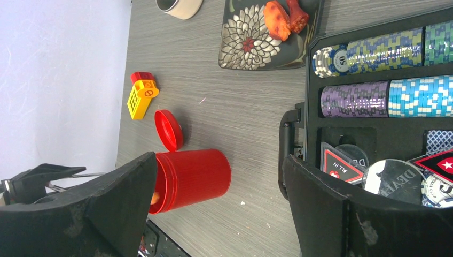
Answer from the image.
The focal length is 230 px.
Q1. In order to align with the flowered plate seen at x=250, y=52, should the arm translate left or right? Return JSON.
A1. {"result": "right"}

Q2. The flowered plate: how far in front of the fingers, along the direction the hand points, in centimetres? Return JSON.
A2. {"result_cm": 30.7}

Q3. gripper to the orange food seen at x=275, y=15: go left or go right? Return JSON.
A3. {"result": "right"}

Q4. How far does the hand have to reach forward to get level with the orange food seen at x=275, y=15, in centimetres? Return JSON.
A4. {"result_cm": 30.3}

